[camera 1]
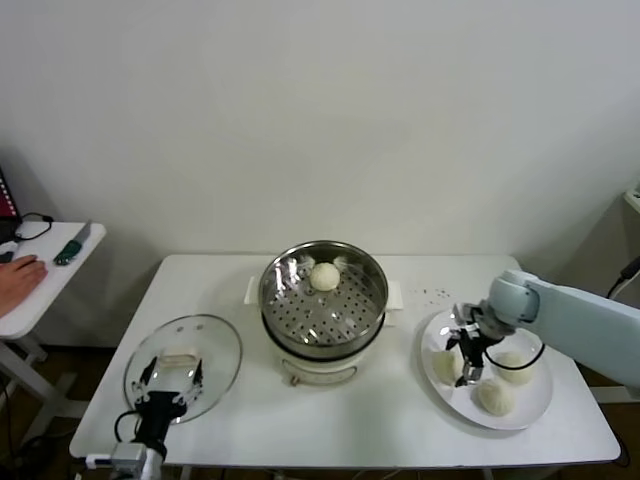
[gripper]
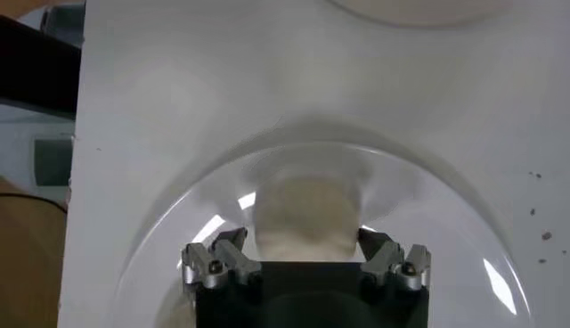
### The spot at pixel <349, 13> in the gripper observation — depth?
10.3 in

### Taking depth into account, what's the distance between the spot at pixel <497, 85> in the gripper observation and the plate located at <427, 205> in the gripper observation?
5.0 in

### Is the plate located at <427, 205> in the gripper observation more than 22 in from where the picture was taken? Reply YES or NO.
NO

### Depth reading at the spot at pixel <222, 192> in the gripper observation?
8.9 in

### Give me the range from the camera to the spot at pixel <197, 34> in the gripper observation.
10.3 in

